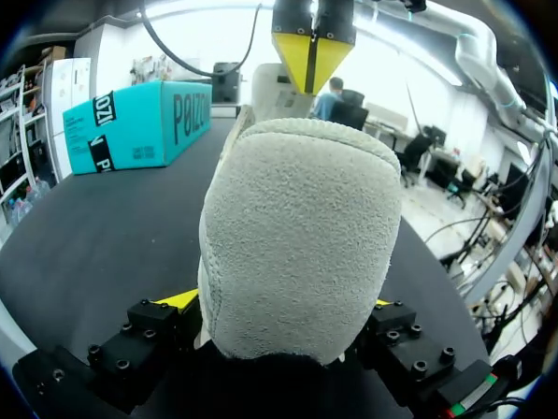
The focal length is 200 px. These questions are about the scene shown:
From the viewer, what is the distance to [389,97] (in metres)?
2.832

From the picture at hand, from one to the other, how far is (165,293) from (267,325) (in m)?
0.103

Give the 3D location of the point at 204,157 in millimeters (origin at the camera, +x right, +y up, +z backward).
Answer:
(-148, 105, -365)

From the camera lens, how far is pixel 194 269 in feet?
0.474

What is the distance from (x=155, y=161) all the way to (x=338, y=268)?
355 mm

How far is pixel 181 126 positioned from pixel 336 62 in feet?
1.220

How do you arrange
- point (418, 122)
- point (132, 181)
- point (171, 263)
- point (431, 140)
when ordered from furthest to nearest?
point (418, 122) → point (431, 140) → point (132, 181) → point (171, 263)

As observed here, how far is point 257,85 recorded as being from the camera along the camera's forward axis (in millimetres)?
101

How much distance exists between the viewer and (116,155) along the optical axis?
0.889ft

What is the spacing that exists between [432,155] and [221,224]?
4520 millimetres

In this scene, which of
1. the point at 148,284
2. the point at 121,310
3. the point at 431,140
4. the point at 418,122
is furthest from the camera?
the point at 418,122

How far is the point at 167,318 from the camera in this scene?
0.060 m

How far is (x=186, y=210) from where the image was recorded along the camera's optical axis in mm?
210

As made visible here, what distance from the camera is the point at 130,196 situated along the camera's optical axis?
220 millimetres

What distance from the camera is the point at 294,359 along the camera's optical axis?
2.34 inches

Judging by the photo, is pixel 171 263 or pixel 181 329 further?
pixel 171 263

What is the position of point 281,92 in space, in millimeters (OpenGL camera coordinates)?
(2, 66, -97)

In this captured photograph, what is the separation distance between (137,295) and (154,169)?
10.28 inches

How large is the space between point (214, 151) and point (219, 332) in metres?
0.403

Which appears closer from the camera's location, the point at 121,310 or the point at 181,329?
the point at 181,329

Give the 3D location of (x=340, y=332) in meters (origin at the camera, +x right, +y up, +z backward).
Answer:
(0.023, -0.044, -0.059)

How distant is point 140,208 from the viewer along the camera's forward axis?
202mm

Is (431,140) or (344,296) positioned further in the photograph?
(431,140)
